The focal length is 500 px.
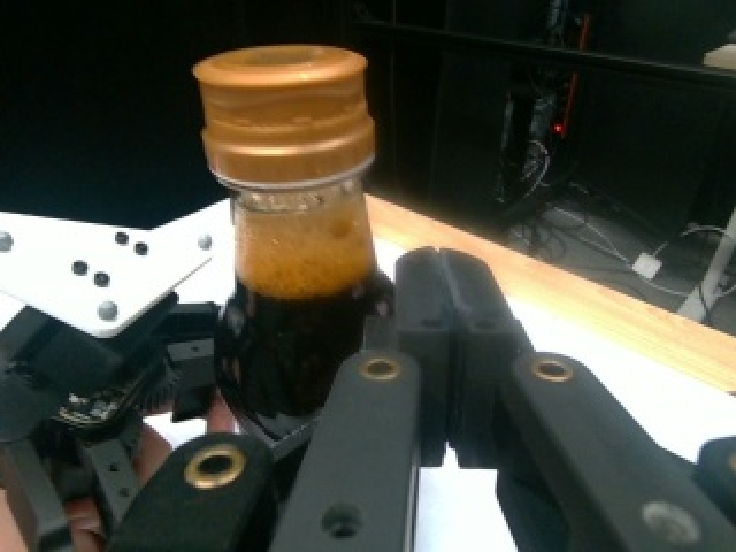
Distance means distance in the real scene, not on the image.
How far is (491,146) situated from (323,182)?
5.054 feet

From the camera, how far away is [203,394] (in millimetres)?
214

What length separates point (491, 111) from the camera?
1483 mm

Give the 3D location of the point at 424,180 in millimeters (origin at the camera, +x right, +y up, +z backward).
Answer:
(163, 273, -1425)

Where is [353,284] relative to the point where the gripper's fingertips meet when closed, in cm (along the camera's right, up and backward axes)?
(-1.9, 0.4, -2.6)

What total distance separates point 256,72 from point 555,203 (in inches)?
81.43

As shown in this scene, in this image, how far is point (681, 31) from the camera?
1.535m

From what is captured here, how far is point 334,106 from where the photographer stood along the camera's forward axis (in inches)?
4.39

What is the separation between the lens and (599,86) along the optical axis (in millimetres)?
1691

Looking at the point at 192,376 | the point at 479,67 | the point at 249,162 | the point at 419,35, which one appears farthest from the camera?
the point at 479,67

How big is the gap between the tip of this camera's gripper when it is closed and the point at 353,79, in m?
0.054

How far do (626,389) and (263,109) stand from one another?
32.9 cm

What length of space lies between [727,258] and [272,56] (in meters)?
1.682

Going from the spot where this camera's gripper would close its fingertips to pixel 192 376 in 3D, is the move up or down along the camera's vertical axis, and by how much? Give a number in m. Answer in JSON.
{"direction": "down", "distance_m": 0.035}

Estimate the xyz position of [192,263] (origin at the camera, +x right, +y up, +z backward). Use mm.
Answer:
(-61, 4, -179)

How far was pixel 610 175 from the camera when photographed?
68.78 inches

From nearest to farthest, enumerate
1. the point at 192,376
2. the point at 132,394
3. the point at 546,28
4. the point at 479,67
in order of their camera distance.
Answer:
the point at 132,394 → the point at 192,376 → the point at 479,67 → the point at 546,28

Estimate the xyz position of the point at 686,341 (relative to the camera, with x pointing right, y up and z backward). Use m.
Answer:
(0.269, -0.055, -0.405)

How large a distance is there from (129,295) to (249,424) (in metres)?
0.058

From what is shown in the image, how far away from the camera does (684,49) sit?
5.078 ft

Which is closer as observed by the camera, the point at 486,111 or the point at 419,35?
the point at 419,35

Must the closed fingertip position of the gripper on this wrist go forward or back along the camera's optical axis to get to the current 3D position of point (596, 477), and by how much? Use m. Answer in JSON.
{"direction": "back", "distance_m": 0.062}

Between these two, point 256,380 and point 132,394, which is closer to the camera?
point 256,380

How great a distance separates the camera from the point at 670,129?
1472 millimetres

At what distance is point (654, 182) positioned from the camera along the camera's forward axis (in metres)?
1.583

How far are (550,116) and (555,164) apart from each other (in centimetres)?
18.8

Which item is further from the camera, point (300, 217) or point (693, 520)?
point (300, 217)
